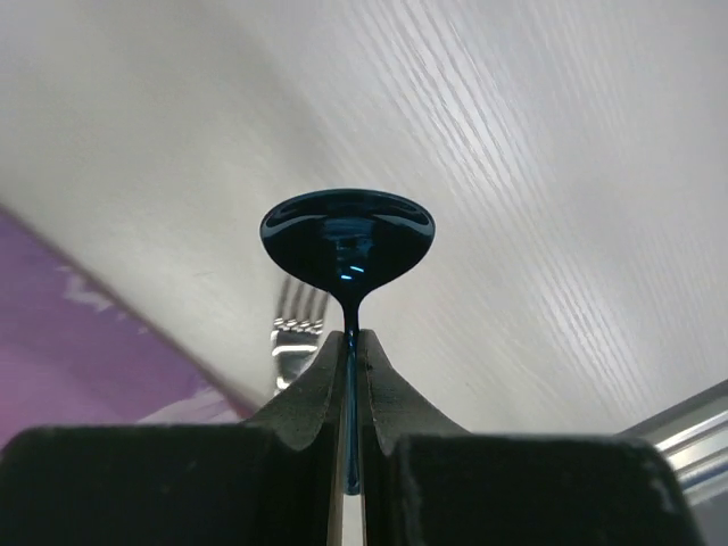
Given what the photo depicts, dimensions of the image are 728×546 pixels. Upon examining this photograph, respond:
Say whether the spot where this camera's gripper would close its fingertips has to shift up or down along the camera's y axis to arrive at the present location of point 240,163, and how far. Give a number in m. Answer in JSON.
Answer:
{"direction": "up", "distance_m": 0.070}

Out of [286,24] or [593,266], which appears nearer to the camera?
[286,24]

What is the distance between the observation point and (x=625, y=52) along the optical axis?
0.19 m

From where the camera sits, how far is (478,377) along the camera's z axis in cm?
27.1

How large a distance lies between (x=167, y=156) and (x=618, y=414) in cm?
31.5

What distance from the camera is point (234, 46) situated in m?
0.17

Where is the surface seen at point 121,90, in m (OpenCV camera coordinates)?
(-0.098, -0.075, 0.178)

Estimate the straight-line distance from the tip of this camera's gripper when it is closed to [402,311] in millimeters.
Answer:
97

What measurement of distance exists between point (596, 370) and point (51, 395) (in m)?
0.32

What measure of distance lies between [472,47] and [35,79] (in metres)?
0.17

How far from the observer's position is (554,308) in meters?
0.25

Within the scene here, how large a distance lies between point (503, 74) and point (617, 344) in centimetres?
17.8

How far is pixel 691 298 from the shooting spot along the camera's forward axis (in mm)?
257

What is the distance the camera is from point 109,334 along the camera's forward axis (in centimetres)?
23.0

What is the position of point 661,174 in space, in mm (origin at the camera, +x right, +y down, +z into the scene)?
(147, -51, 218)

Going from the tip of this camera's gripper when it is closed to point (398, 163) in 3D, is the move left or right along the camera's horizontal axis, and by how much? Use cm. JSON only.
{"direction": "right", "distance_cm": 2.0}

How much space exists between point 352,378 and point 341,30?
0.464 feet

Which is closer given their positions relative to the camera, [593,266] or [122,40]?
[122,40]

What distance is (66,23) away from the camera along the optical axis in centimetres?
16.6

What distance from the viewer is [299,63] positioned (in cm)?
18.0

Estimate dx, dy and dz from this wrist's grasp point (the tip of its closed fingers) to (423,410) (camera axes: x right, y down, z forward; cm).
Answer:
(1.5, 0.5, -6.6)

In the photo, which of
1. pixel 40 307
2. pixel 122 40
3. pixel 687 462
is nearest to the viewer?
pixel 122 40

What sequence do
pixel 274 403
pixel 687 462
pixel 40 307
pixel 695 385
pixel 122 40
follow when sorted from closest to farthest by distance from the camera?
pixel 274 403
pixel 122 40
pixel 40 307
pixel 695 385
pixel 687 462

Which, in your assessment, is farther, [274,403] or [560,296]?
[560,296]

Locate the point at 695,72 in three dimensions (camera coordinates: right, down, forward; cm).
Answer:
(14.8, -9.1, 19.6)

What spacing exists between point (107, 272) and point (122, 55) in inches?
3.90

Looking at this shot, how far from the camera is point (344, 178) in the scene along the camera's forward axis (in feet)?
0.67
